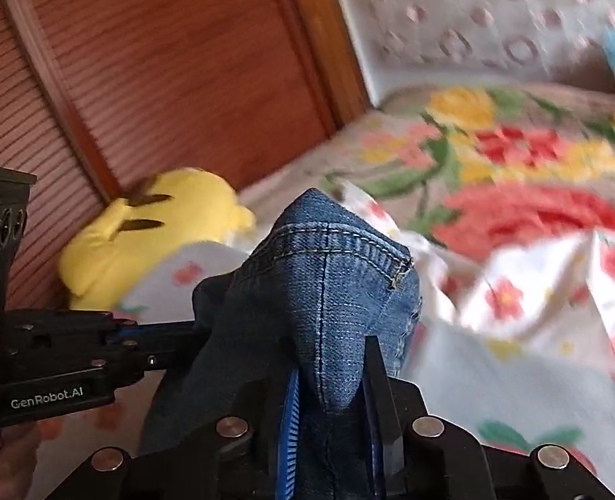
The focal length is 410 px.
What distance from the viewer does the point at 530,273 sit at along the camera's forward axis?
48.5cm

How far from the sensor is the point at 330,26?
1.84m

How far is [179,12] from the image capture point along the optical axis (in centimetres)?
82.4

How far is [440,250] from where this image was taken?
26.54 inches

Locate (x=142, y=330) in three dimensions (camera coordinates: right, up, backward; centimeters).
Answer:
(-8.1, -4.0, -19.1)

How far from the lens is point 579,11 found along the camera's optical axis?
47.98 inches

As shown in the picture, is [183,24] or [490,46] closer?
[183,24]

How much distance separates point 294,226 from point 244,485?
0.07 metres

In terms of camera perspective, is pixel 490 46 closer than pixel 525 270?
No

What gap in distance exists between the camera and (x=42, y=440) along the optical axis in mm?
287

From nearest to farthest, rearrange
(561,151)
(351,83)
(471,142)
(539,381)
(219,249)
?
(539,381) → (219,249) → (561,151) → (471,142) → (351,83)

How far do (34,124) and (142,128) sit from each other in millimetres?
245

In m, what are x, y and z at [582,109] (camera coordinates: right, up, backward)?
(0.728, 0.376, -0.881)

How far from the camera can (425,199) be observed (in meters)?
0.81

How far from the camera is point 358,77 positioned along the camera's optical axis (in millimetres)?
2092

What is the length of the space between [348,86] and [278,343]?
2.07 metres

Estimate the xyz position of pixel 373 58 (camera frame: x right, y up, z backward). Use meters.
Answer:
(0.350, 1.024, -2.035)

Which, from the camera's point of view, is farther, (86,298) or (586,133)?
(586,133)

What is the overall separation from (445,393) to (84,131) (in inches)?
31.97

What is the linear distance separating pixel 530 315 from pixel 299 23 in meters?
1.02

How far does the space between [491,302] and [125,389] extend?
414mm

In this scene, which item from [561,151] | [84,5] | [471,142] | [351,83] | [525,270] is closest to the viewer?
[525,270]

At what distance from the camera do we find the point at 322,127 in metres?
1.25
